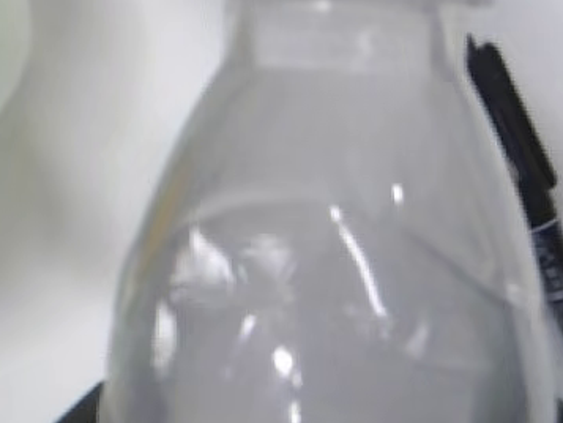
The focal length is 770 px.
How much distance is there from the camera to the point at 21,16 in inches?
7.74

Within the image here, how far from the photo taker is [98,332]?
20.7cm

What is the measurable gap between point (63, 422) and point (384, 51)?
12.6 cm

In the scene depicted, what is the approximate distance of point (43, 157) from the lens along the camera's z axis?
7.95 inches

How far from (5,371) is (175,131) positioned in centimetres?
8.1

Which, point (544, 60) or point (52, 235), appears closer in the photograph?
point (544, 60)

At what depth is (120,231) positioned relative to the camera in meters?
0.202

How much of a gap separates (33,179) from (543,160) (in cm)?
12.7

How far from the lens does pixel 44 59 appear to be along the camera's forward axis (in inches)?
7.79

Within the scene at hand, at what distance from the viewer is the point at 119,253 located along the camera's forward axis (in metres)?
0.203

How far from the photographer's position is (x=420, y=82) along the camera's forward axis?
7.64 inches

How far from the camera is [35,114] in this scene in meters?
0.200

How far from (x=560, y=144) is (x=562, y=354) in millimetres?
53

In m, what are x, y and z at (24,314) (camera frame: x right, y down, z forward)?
(-0.068, 0.028, 0.209)

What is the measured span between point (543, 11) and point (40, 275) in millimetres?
142

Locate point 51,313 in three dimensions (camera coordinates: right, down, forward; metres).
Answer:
(-0.061, 0.027, 0.208)

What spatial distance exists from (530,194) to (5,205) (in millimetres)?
132

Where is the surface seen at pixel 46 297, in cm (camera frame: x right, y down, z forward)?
(-6.2, 2.3, 20.7)

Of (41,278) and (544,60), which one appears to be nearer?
(544,60)

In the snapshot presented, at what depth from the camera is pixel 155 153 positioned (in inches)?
7.80
